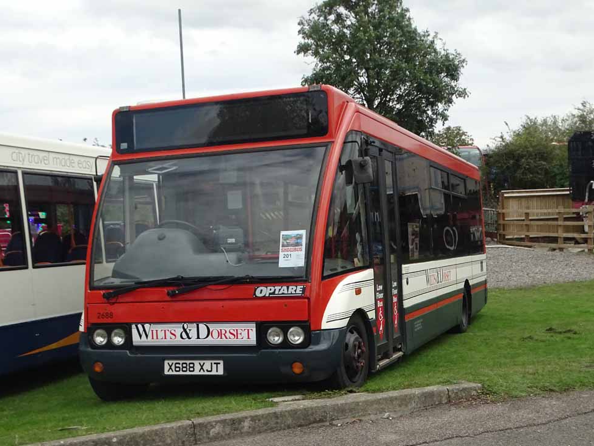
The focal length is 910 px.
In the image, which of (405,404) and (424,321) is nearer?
(405,404)

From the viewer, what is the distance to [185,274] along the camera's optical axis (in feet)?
25.7

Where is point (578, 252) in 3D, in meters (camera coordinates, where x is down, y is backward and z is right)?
(0.99, -31.08, 9.65)

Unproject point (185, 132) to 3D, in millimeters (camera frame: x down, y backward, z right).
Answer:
(-852, -8505, -1050)

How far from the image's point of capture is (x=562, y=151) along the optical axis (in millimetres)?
53923

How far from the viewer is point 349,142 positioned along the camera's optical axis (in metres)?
8.36

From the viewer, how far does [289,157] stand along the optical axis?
808cm

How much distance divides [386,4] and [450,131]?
44.2 ft

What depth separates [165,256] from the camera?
7.95m

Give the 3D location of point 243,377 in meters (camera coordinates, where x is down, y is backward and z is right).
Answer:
(1.31, -7.72, -0.45)

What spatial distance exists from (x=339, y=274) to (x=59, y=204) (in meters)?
4.52

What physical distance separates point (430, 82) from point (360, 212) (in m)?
28.0

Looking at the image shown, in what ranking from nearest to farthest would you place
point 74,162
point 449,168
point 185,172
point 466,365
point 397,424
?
1. point 397,424
2. point 185,172
3. point 466,365
4. point 74,162
5. point 449,168

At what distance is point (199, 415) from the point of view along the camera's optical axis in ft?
22.7

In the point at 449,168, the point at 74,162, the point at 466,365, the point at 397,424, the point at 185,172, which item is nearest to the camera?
the point at 397,424

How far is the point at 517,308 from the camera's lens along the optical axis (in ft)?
55.3

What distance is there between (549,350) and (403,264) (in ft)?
7.06

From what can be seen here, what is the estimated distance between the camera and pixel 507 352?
10898mm

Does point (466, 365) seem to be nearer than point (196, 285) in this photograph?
No

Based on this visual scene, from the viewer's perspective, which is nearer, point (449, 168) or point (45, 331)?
point (45, 331)

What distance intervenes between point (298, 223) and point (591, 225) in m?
25.3

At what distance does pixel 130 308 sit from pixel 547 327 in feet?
24.4

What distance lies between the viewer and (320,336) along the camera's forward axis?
25.0ft
